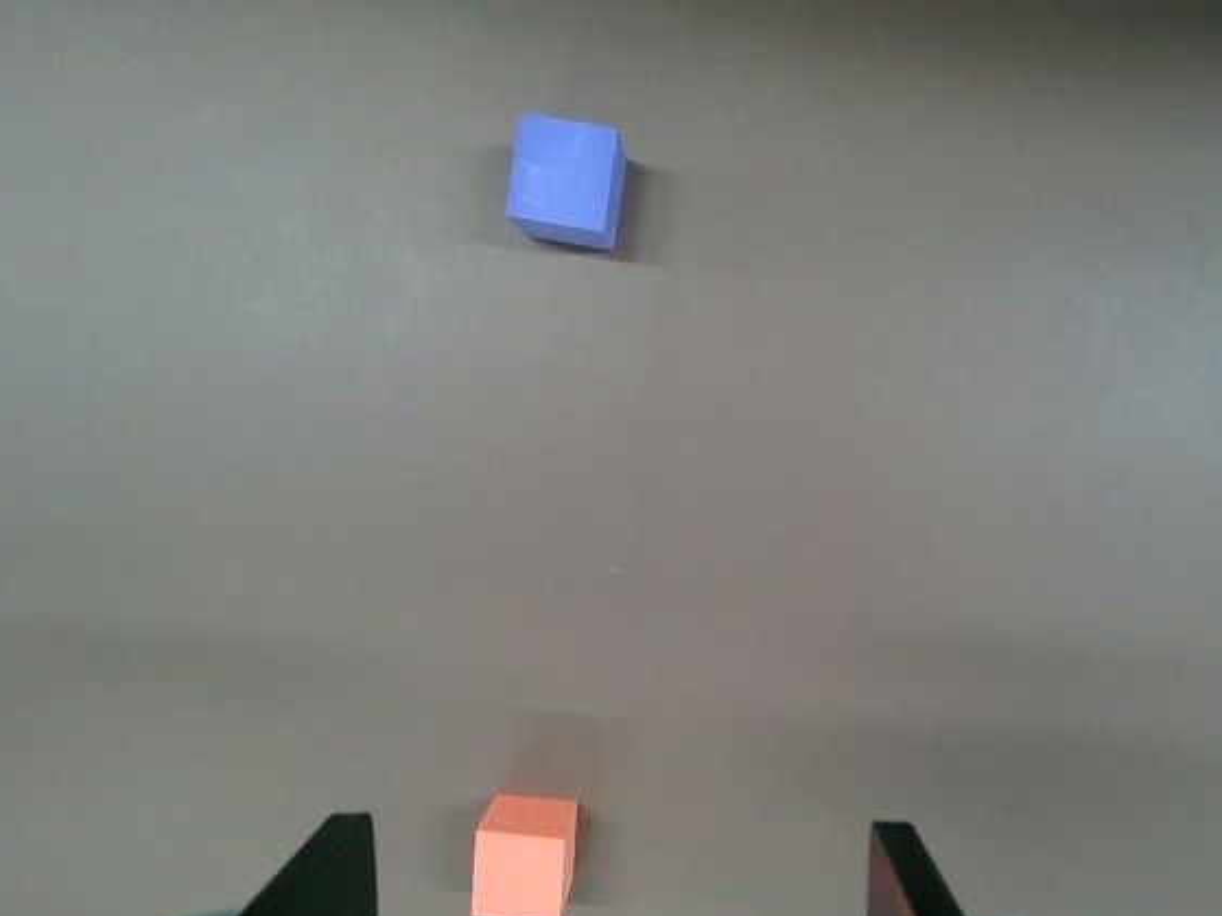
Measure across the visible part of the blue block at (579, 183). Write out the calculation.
Physical size ≈ 6.5 cm
Edge pixels: (513, 174), (621, 189)
Apparent size = sqrt((621 - 513)^2 + (189 - 174)^2) = 109 px
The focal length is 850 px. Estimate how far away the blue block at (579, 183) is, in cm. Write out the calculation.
Distance from the camera = focal length * physical size / apparent size = 850 * 6.5 / 109 = 50.7 cm
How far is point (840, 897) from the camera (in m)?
0.63
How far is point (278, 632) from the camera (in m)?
0.60
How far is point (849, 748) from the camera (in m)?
0.61
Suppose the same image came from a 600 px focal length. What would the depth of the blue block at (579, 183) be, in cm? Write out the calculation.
Distance from the camera = focal length * physical size / apparent size = 600 * 6.5 / 109 = 35.8 cm
